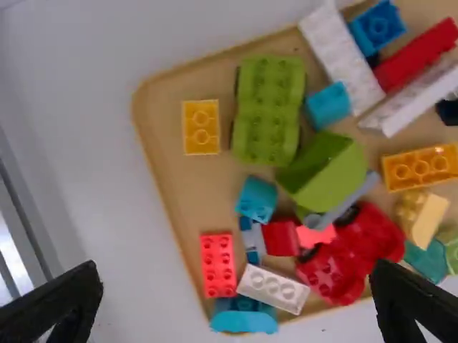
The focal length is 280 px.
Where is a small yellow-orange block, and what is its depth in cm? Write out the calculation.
Position in the image: (201, 127)
Opposite edges: (199, 100), (202, 154)
Size in pixels = sqrt((202 - 199)^2 + (154 - 100)^2) = 54 px
Physical size ≈ 4.8 cm
Distance from the camera = focal length * physical size / size in pixels = 280 * 4.8 / 54 = 24.9 cm
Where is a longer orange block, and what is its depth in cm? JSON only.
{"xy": [421, 166], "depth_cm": 24.1}
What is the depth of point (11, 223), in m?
0.27
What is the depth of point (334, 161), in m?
0.20
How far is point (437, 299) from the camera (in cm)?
6.5
